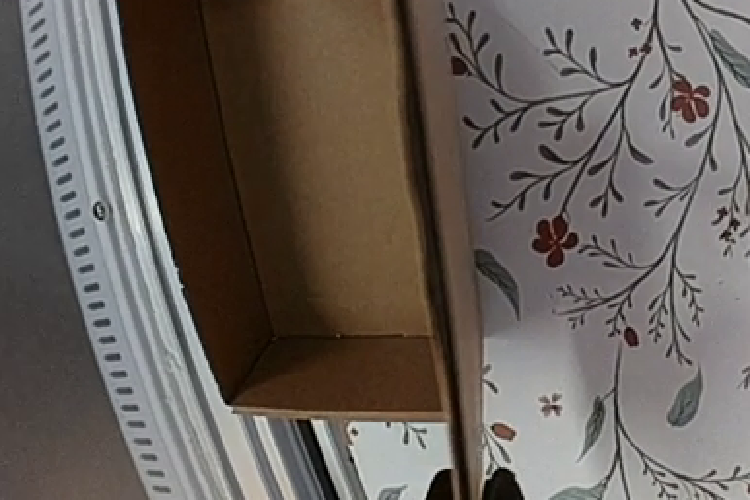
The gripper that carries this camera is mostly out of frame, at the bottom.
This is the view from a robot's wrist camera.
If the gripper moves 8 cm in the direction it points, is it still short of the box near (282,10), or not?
Yes

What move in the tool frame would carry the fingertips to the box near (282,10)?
Left: 6.3 cm, up: 4.1 cm, forward: 15.6 cm

